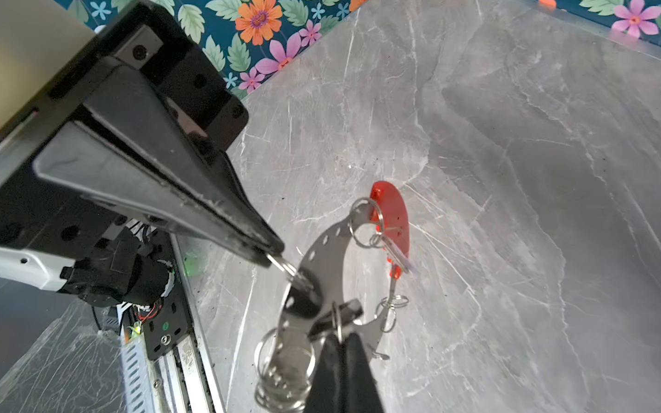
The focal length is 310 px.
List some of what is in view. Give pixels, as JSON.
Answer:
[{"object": "small silver rings", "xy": [284, 378]}]

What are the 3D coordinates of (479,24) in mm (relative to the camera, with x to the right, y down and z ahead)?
(260, -299, 505)

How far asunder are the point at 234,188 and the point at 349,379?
0.093 meters

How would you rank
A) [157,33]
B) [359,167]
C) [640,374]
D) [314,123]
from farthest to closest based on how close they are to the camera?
1. [314,123]
2. [359,167]
3. [640,374]
4. [157,33]

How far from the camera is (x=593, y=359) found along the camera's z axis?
304 millimetres

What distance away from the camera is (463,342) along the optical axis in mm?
348

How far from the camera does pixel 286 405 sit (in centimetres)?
7.1

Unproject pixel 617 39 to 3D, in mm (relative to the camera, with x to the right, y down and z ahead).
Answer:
(418, -229, 413)

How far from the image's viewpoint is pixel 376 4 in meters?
0.622

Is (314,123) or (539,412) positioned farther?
(314,123)

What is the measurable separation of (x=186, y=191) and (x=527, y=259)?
372 mm

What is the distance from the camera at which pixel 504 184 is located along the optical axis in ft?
1.287

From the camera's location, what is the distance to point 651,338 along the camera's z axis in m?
0.293

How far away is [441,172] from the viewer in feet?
1.406

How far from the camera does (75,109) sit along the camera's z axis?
10.6 centimetres

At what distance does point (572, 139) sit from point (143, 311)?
0.646m

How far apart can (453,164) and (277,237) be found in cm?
37.6

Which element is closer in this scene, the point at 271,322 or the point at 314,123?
the point at 271,322
